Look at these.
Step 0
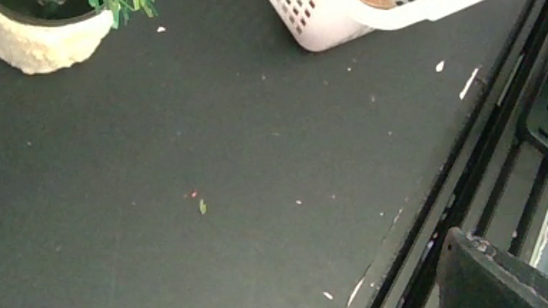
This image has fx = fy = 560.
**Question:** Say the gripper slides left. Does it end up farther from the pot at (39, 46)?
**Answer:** Nope.

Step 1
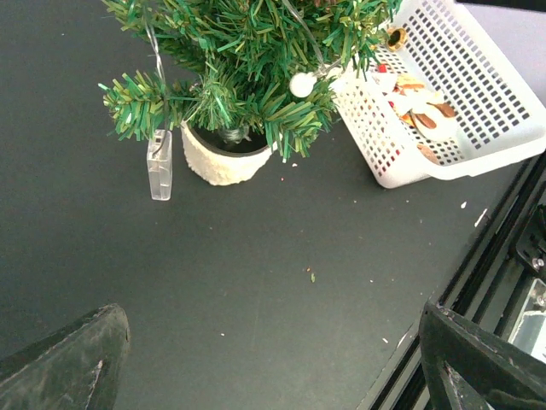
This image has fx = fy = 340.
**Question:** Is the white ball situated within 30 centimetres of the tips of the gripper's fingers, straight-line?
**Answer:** Yep.

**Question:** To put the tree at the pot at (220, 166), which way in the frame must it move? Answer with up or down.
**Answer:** Down.

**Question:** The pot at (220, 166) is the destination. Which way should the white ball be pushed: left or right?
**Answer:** Left.

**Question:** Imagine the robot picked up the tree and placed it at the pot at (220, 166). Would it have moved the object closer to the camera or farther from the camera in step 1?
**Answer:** Farther.

